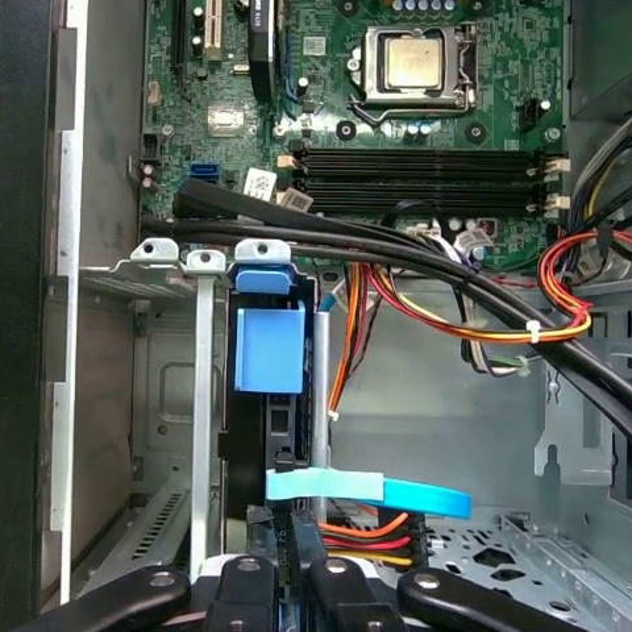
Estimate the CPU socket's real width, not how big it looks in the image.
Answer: ~72 mm
